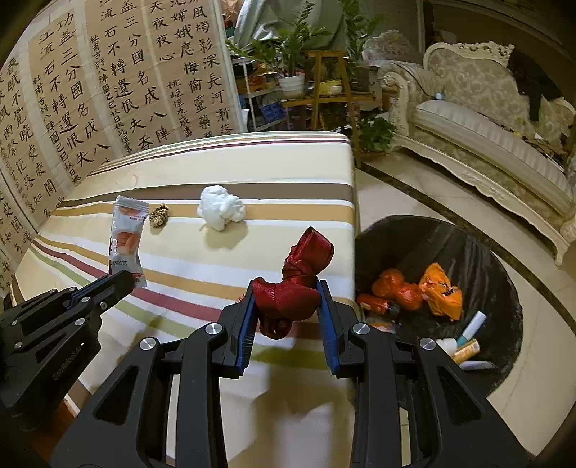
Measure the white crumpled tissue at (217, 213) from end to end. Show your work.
Physical size ≈ 3.9 cm
Edges: (208, 227), (230, 193)
Size in the image = √((230 - 208)² + (227 - 193)²) = 40 px
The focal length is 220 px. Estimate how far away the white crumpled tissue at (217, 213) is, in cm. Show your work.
Distance from the camera = focal length · physical size / size in the image = 220 · 3.9 / 40 = 21.4 cm
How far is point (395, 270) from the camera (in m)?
0.306
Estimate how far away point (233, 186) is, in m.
0.267
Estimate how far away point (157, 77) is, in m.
0.661
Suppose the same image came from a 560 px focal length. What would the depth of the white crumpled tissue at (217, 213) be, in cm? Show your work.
Distance from the camera = focal length · physical size / size in the image = 560 · 3.9 / 40 = 54.6 cm
